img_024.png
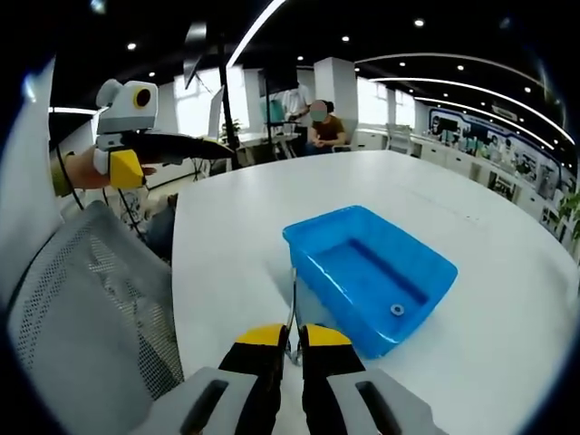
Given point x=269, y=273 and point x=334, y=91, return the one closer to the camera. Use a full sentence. Of the two, point x=269, y=273 and point x=334, y=91, the one nearest the camera is point x=269, y=273.
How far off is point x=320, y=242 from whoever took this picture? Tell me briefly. The range from the camera to point x=320, y=242 is 24.9 cm.
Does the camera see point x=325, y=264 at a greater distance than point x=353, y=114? no
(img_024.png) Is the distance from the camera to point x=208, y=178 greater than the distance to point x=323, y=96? no
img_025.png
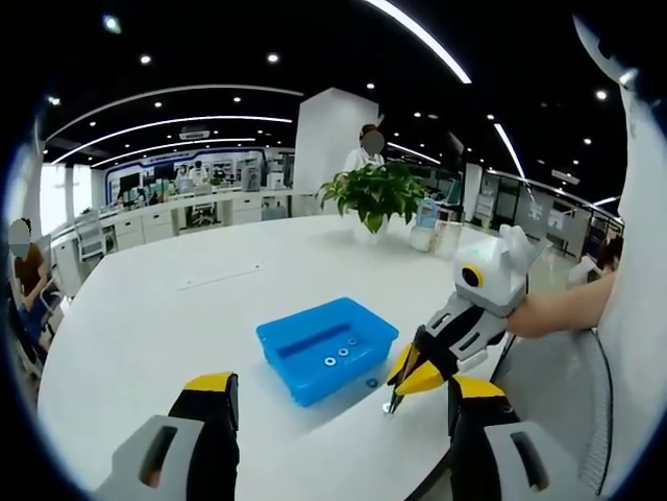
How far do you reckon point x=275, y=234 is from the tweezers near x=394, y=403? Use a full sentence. Taking depth into account, point x=275, y=234 and the tweezers near x=394, y=403 are 81.7 cm apart.
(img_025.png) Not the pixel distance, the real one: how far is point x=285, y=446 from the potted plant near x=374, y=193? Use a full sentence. The Euclidean distance from point x=285, y=446 to the potted plant near x=374, y=193 measures 68.0 cm.
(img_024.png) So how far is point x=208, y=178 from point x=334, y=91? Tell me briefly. Going straight from point x=208, y=178 to point x=334, y=91 covers 380.8 cm.
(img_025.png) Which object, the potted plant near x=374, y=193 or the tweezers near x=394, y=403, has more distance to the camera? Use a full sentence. Between the potted plant near x=374, y=193 and the tweezers near x=394, y=403, the object deeper in the scene is the potted plant.
